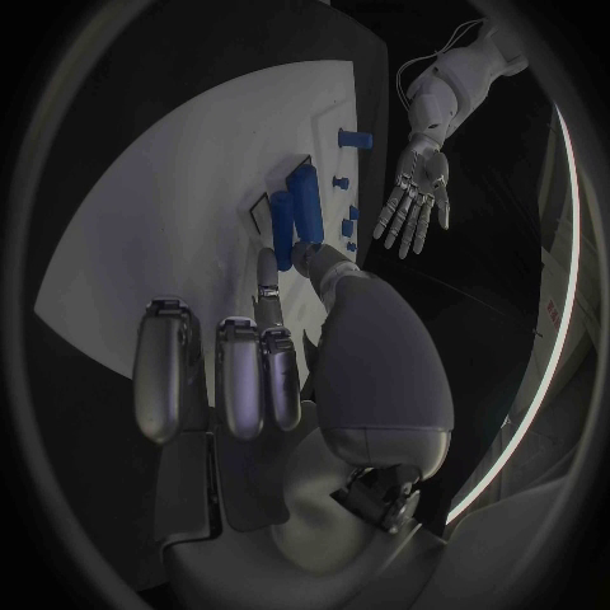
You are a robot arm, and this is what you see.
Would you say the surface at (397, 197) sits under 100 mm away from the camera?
No
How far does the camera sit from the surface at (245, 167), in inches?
It's about 4.4 in away.
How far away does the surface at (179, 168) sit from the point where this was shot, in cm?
7.8 cm from the camera.
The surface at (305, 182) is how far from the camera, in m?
I'd say 0.125 m.
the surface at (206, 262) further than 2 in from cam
Yes
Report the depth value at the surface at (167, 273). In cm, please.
Its depth is about 9.2 cm.
